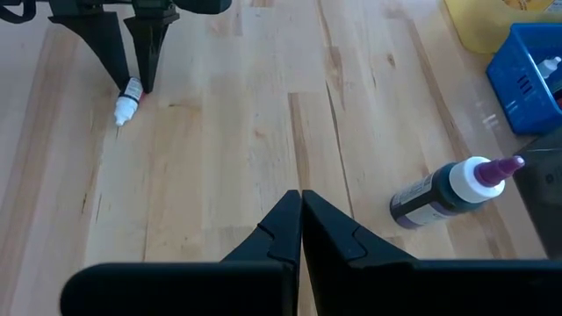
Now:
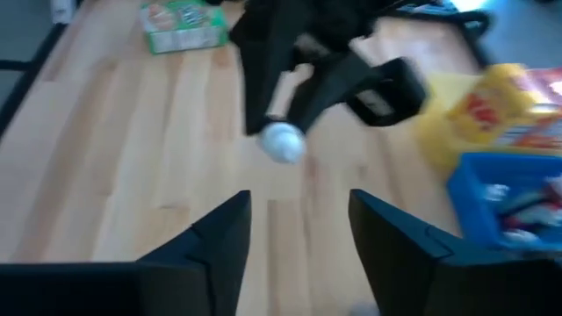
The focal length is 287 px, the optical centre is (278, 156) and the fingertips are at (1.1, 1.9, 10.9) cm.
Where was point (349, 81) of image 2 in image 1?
out of view
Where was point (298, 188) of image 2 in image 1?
[321, 80]
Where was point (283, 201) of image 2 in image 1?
[305, 93]
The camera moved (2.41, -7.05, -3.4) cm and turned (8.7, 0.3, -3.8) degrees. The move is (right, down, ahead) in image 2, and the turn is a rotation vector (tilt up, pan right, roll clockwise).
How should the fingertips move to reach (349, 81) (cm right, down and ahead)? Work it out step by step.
Match in image 1: out of view, so can't triangulate
Estimated depth ≈ 17.6 cm
Right of the camera = (x - centre x) * depth / focal length = (349 - 278) * 17.6 / 287 = 4.4 cm
Down from the camera = (y - centre y) * depth / focal length = (81 - 156) * 17.6 / 287 = -4.6 cm
Offset = (right, down, depth) - fingertips = (4.4, -4.6, 17.6) - (1.1, 1.9, 10.9) = (3.3, -6.5, 6.7) cm
Would closing now pinch that exact spot? no
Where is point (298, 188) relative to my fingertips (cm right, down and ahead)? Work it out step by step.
Match in image 1: (321, 80)
Lens distortion: small
With the camera's turn undone = (321, 80) rotated by (-8.7, -0.3, 3.8) degrees = (322, 128)
Disparity in y = 128 - 188 = -60 px
Pixels from centre = 128 - 156 = -28 px
Depth = (focal length * move down - pixels from centre * move ahead) / disparity = (287 * (-7.05) - (-28) * (-3.4)) / (-60) = (-2023.35 - 95.2) / (-60) = -2118.55 / (-60) = 35.3 cm
Right of the camera = (x - centre x) * depth / focal length = (298 - 278) * 35.3 / 287 = 2.5 cm
Down from the camera = (y - centre y) * depth / focal length = (188 - 156) * 35.3 / 287 = 3.9 cm
Offset = (right, down, depth) - fingertips = (2.5, 3.9, 35.3) - (1.1, 1.9, 10.9) = (1.4, 2.0, 24.4) cm
Would closing now pinch that exact spot? no
